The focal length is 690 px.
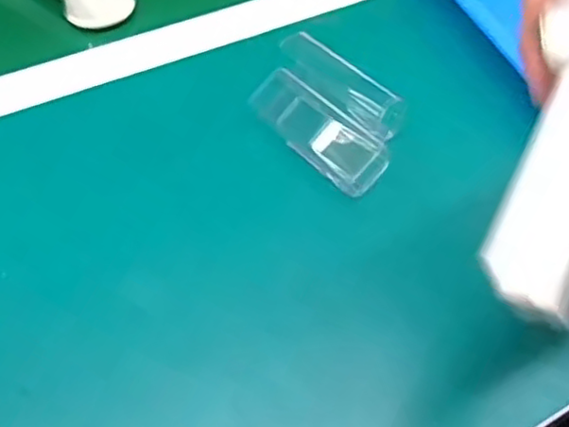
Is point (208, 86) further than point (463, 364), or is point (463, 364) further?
point (208, 86)

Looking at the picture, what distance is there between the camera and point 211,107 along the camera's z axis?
486 millimetres

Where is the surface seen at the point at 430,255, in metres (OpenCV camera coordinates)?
(0.096, 0.026, 0.463)

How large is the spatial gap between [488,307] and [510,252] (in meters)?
0.042

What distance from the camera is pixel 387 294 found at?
45.5 cm

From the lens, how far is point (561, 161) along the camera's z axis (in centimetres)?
44.3

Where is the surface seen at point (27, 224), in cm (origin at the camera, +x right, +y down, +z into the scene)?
(-16.9, 0.6, 45.7)

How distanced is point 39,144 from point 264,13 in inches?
8.49

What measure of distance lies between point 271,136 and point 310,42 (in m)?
0.078

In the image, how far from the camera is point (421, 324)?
0.445 meters

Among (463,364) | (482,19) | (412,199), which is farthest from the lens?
(482,19)

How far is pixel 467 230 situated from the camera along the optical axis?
0.464 m

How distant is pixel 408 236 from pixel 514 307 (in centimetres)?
7.9

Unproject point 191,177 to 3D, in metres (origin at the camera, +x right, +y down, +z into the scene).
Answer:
(-0.065, -0.026, 0.479)

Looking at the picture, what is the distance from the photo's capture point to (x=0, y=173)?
0.466 metres

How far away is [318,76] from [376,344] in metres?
0.186

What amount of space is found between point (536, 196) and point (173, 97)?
25.8 cm

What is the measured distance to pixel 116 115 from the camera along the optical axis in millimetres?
484

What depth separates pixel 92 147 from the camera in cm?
48.0

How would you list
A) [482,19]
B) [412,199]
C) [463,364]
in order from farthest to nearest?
[482,19], [412,199], [463,364]

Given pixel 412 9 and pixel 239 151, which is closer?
pixel 239 151

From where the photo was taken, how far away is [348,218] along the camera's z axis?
1.555 ft

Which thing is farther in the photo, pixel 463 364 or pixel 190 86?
pixel 190 86
